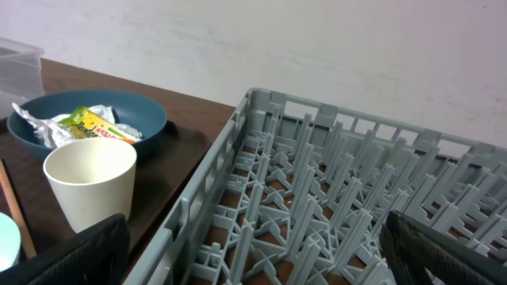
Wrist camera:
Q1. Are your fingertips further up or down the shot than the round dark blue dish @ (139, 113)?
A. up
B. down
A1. B

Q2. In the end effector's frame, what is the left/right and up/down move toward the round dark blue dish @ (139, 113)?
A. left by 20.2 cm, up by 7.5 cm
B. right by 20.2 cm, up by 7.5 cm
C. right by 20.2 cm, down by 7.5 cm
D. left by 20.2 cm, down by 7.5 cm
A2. D

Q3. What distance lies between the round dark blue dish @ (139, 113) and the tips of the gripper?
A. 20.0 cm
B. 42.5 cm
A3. B

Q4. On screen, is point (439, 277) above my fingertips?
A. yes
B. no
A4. B

